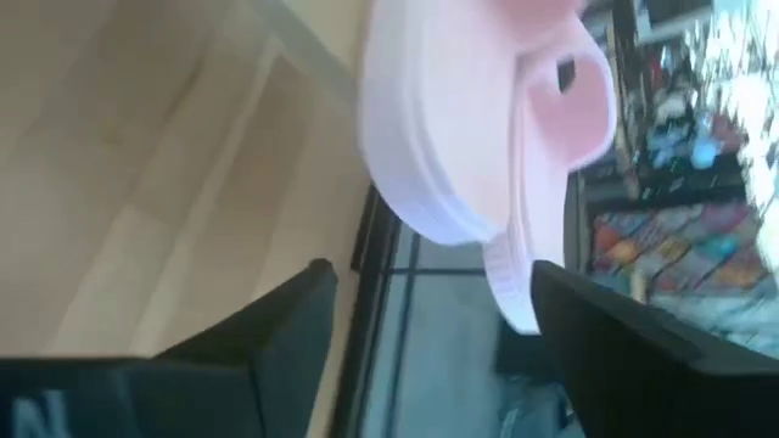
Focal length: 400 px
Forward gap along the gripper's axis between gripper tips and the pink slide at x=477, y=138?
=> Close to 6.3 cm.
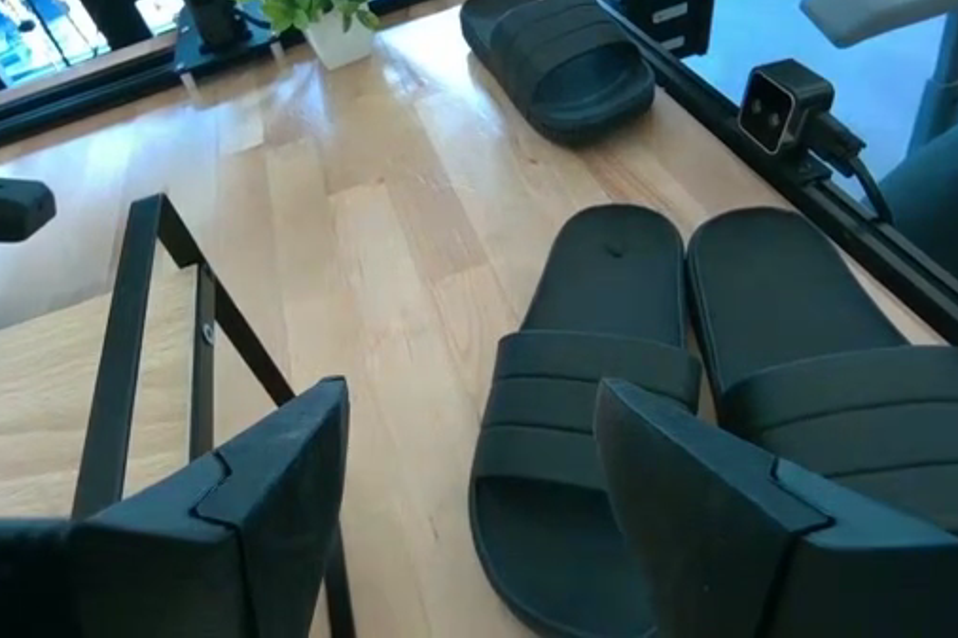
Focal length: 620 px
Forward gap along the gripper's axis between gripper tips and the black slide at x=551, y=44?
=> Close to 40.0 cm.
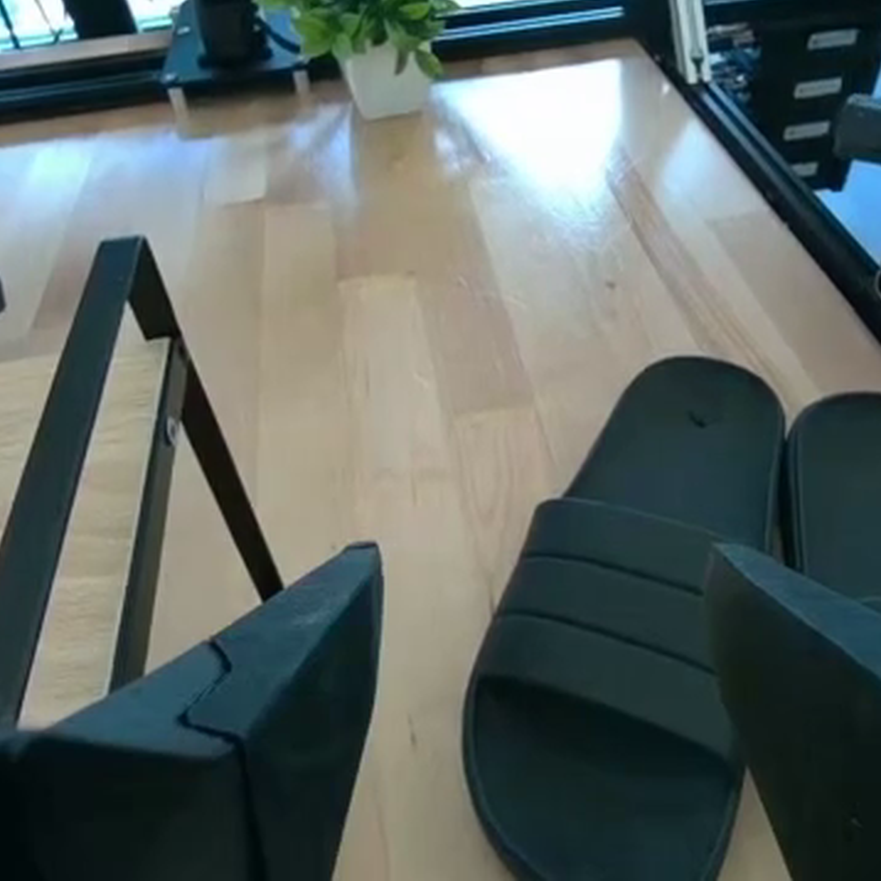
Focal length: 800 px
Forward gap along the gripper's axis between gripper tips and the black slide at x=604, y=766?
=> Close to 11.1 cm.
